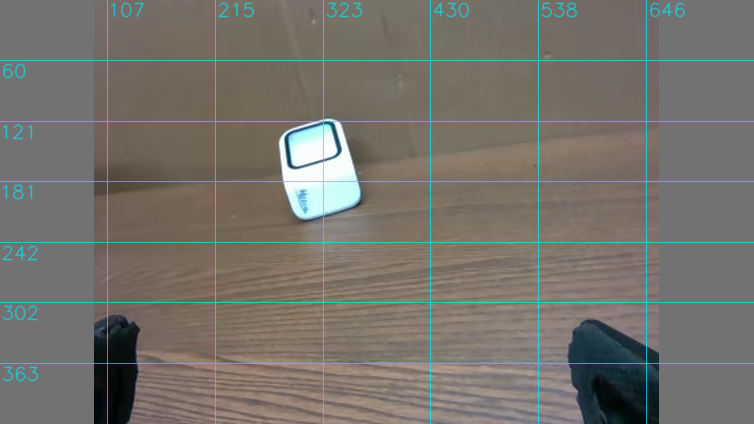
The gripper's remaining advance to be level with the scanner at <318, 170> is 16.5 inches.
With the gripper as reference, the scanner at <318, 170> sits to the left.
